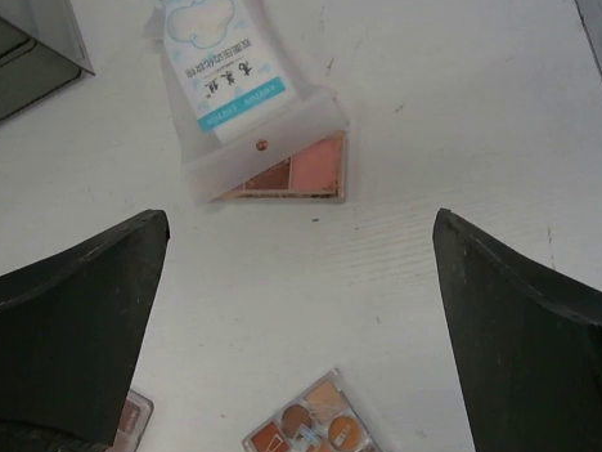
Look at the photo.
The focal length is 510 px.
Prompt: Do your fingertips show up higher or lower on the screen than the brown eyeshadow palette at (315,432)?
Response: higher

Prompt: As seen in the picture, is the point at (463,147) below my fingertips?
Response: no

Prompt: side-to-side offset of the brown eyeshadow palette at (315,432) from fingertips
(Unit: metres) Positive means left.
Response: -0.003

